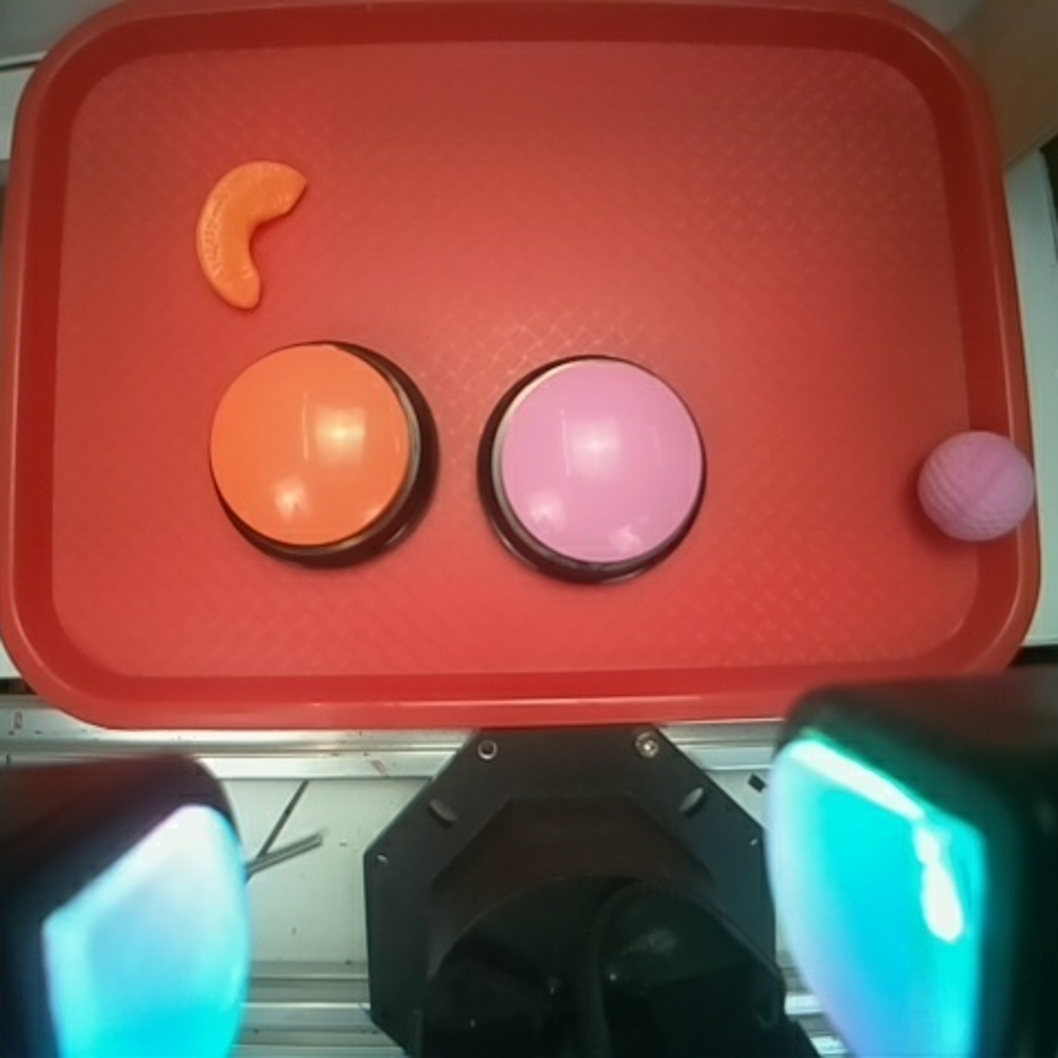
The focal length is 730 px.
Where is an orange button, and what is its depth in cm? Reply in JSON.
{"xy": [311, 452], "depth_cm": 25.8}
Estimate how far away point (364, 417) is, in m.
0.259
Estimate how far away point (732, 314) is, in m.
0.299
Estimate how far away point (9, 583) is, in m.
0.277
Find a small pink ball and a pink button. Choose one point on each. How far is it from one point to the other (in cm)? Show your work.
Small pink ball: at (973, 488), depth ≈ 26.2 cm
Pink button: at (594, 468), depth ≈ 26.1 cm
Offset in the image plane ≈ 14.2 cm
Depth offset = 26.2 − 26.1 = 0.1 cm
Distance = √(offset in the image plane² + depth offset²) = √(14.2² + 0.1²) = 14.2 cm
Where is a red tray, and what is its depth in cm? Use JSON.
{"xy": [508, 664], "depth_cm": 29.1}
